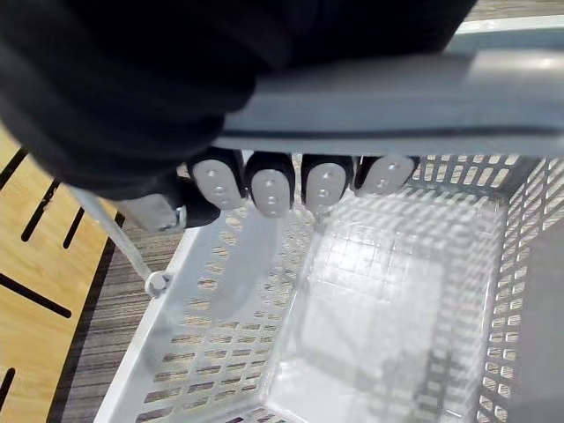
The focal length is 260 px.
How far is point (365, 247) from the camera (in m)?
0.346
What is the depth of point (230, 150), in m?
0.080
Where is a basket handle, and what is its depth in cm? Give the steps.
Pixel: (397, 105)
Opposite edges: (388, 60), (388, 153)
Apparent size = 153 - 60 = 93 px
True size ≈ 1.9 cm
Depth = focal length × true size / apparent size = 260 × 1.9 / 93 = 5.3 cm
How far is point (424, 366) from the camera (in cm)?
28.3
